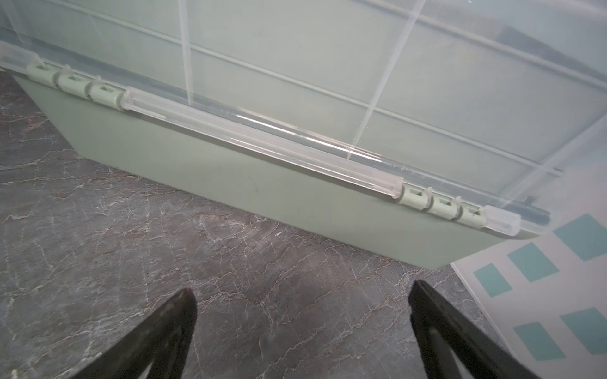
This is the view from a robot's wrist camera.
(1) Work out how far the spot at pixel (280, 325) is from the camera's viewpoint. Reply in plain English.
Solution: It's roughly 6.8 inches from the lens.
(2) Which one's further back, the spot at pixel (465, 301) or the spot at pixel (434, 20)? Reply in plain English.
Solution: It's the spot at pixel (465, 301).
(3) What distance separates the spot at pixel (296, 92) from the camera? Reply in plain English.
Solution: It's about 5.2 inches away.
